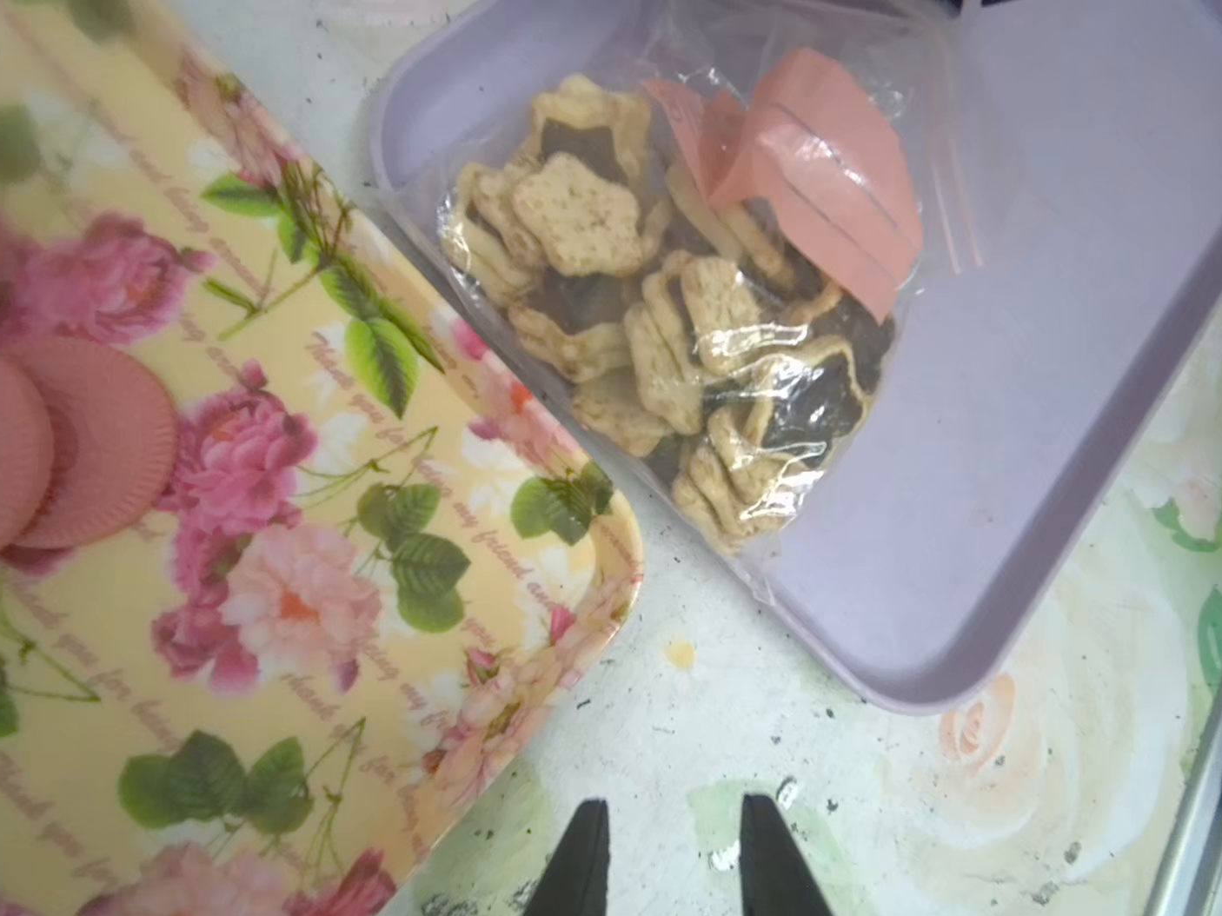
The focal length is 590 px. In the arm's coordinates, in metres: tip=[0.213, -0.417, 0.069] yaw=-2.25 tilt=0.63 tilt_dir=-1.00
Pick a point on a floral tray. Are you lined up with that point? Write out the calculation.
Floral tray: pixel (186, 726)
Going straight down, the gripper lands at: (629, 738)
Error right in the image ~ -0.100 m
Error up in the image ~ 0.009 m
Image right, in the arm's axes = (cos(yaw), sin(yaw)) = (cos(-2.25), sin(-2.25)) = (-0.628, -0.778)
Image up, in the arm's axes = (-sin(yaw), cos(yaw)) = (0.778, -0.628)
Move = error right * image right + error up * image up = -0.100 * (-0.628, -0.778) + 0.009 * (0.778, -0.628) = (0.070, 0.072) m
Goal = tip + move = (0.213, -0.417) + (0.070, 0.072) = (0.283, -0.345) m
Length of the move = sqrt(0.070**2 + 0.072**2) = 0.100 m
Lined up (within 0.02 m)? 0.100 >= 0.02, so no
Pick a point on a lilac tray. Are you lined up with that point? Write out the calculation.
Lilac tray: pixel (1153, 99)
Going straight down, the gripper lands at: (629, 738)
Error right in the image ~ 0.206 m
Error up in the image ~ 0.214 m
Image right, in the arm's axes = (cos(yaw), sin(yaw)) = (cos(-2.25), sin(-2.25)) = (-0.628, -0.778)
Image up, in the arm's axes = (-sin(yaw), cos(yaw)) = (0.778, -0.628)
Move = error right * image right + error up * image up = 0.206 * (-0.628, -0.778) + 0.214 * (0.778, -0.628) = (0.037, -0.295) m
Goal = tip + move = (0.213, -0.417) + (0.037, -0.295) = (0.250, -0.712) m
Length of the move = sqrt(0.037**2 + (-0.295)**2) = 0.297 m
Lined up (within 0.02 m)? 0.297 >= 0.02, so no
